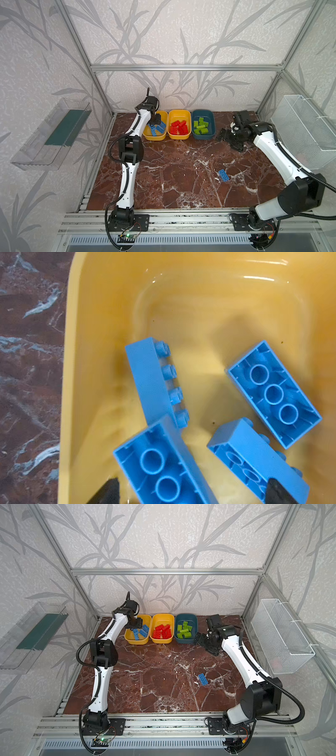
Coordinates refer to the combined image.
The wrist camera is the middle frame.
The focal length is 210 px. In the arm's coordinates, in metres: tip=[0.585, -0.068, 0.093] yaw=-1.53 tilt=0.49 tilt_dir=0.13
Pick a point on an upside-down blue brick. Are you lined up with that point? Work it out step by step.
Upside-down blue brick: at (168, 487)
Spot straight below the gripper: (191, 472)
Error right in the picture ≈ -0.012 m
Error up in the picture ≈ -0.007 m
Picture right, in the arm's axes = (cos(yaw), sin(yaw)) = (cos(-1.53), sin(-1.53)) = (0.041, -0.999)
Picture up, in the arm's axes = (-sin(yaw), cos(yaw)) = (0.999, 0.041)
Move = error right * picture right + error up * picture up = -0.012 * (0.041, -0.999) + (-0.007) * (0.999, 0.041) = (-0.007, 0.012) m
New position = tip + move = (0.585, -0.068) + (-0.007, 0.012) = (0.578, -0.056) m
Length of the move = sqrt((-0.007)^2 + 0.012^2) = 0.014 m
Lined up (within 0.02 m)? 0.014 < 0.02, so yes
